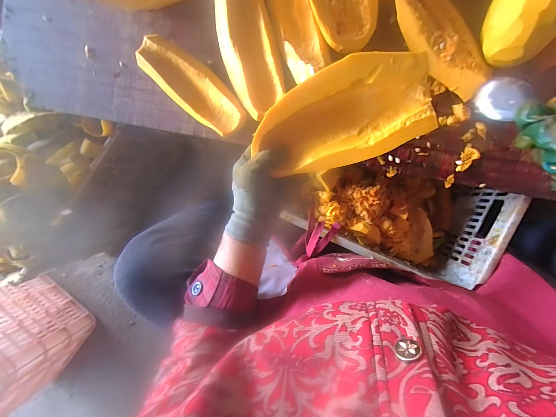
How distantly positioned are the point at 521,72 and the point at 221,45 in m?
0.52

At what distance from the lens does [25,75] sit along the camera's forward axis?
446 millimetres

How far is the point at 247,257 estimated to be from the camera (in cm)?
31.5

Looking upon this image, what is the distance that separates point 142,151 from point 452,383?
0.71 meters

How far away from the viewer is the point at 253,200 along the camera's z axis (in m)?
0.31

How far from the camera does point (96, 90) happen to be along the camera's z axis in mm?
442

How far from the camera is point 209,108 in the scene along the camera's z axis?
42.3 cm

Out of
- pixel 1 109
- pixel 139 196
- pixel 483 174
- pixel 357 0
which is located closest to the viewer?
pixel 357 0

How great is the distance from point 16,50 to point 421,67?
67.3 centimetres

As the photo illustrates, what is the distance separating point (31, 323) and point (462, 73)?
1.20m

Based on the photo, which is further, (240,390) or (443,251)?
(443,251)

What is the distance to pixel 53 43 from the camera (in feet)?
1.43

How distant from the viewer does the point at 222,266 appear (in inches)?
12.26

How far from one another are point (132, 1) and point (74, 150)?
311 mm

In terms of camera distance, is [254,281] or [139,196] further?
[139,196]

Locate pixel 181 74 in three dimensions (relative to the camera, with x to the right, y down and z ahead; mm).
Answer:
(-163, -227, 409)

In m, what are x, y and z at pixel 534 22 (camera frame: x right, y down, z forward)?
(0.341, -0.247, 0.321)

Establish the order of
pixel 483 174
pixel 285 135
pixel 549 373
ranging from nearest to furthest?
pixel 549 373 → pixel 285 135 → pixel 483 174

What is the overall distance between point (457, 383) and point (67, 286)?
3.655 ft

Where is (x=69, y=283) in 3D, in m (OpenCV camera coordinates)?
(-0.733, 0.266, 0.852)

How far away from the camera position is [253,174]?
0.989 ft

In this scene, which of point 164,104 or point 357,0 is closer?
point 357,0

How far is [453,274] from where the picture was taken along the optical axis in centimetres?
54.2
